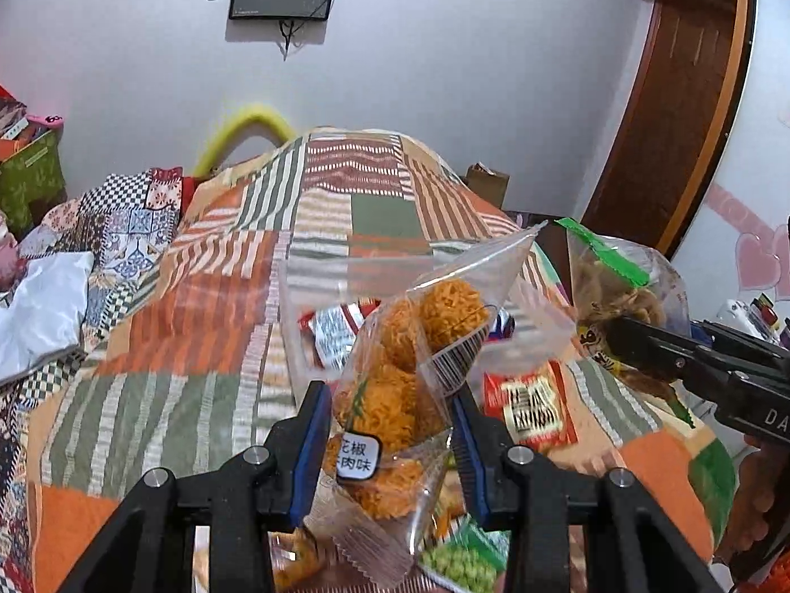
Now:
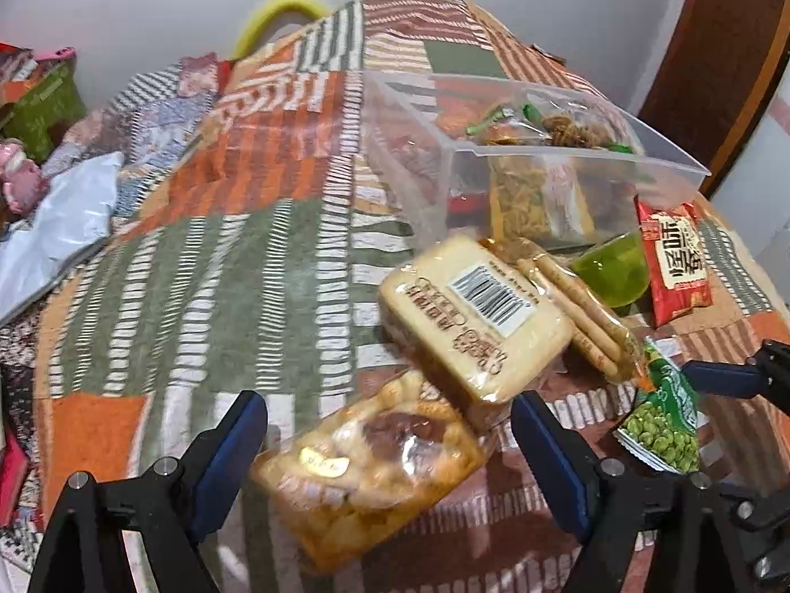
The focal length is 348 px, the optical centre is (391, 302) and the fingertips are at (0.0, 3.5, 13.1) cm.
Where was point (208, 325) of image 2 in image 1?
[159, 461]
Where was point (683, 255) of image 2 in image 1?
[532, 414]
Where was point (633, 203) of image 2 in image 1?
[484, 377]
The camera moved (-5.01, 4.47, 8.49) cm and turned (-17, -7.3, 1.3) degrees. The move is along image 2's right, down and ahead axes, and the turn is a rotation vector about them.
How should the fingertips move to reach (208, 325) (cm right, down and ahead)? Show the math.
Same point in image 1: (159, 461)
Lens distortion: too large to triangulate
Depth: about 15.3 cm
Right of the camera: about -8.9 cm
Down from the camera: about 1.1 cm
Offset = (right, down, depth) - fingertips = (-8.9, 1.1, 15.3) - (0.0, 3.5, 13.1) = (-8.9, -2.4, 2.2) cm
If I closed now, would that point be between the fingertips? no
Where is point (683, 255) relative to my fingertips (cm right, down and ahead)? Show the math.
Same point in image 1: (532, 414)
Lens distortion: too large to triangulate
Depth: about 17.7 cm
Right of the camera: about 20.4 cm
Down from the camera: about -3.3 cm
Offset = (right, down, depth) - fingertips = (20.4, -3.3, 17.7) - (0.0, 3.5, 13.1) = (20.4, -6.8, 4.6) cm
If I closed now, would that point be between the fingertips? no
